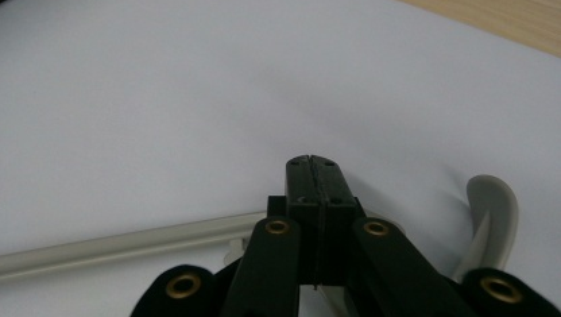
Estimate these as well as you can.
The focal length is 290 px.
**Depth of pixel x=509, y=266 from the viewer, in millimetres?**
89 mm.

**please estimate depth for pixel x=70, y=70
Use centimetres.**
17.2 cm.

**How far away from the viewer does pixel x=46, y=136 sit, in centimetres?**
15.2 cm.

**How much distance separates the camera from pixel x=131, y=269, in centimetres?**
10.2 cm.

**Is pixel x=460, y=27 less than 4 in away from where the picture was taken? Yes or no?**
No.

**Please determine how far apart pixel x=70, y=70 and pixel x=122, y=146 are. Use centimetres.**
7.0 cm.

